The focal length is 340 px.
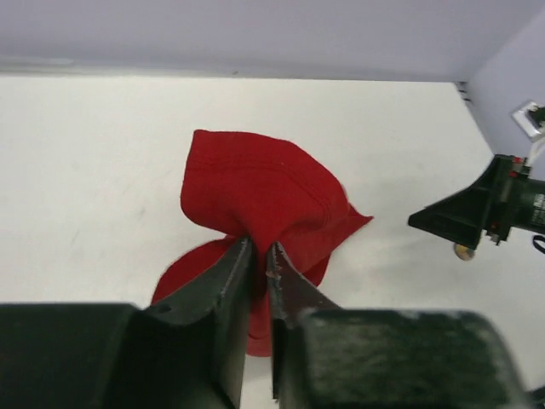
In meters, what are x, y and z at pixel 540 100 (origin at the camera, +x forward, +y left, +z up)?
(0.771, -0.628, 0.250)

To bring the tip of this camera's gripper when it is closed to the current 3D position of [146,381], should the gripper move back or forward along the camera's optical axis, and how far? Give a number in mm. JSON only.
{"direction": "back", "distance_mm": 107}

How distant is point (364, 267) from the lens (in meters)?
0.589

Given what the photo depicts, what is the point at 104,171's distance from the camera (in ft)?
1.773

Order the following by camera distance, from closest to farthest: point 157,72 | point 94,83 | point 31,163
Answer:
1. point 31,163
2. point 94,83
3. point 157,72

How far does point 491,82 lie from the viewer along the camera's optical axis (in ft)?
2.868

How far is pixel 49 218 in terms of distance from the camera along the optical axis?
489 mm

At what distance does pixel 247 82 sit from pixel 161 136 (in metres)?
0.228

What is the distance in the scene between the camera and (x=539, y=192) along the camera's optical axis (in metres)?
0.345

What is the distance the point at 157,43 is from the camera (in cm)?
61.9

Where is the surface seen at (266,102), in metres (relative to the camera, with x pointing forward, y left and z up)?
(0.692, 0.010, 0.218)

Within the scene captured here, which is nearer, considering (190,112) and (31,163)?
(31,163)

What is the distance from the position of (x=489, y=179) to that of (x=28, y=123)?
66.1 cm

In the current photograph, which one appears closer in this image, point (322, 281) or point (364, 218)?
point (322, 281)

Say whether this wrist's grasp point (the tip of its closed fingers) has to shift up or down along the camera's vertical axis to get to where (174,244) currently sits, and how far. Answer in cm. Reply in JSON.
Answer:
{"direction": "down", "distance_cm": 4.0}

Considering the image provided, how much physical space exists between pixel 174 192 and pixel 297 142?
26.2 centimetres

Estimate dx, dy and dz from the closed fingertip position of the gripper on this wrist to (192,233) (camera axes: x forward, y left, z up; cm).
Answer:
(38.6, 12.1, -2.4)

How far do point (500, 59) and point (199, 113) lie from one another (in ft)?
2.564

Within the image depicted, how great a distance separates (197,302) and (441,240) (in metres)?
0.683

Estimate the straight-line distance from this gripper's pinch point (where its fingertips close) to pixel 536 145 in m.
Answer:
0.356

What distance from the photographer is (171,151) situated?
0.588m

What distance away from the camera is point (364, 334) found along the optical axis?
0.104ft

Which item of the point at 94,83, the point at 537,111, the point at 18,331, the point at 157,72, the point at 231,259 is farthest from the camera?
the point at 157,72

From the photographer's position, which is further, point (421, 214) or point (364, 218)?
point (364, 218)

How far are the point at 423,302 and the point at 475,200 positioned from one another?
30.1 centimetres

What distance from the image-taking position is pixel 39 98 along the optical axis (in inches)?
22.20

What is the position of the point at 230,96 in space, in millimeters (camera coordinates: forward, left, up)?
(674, 81, 225)
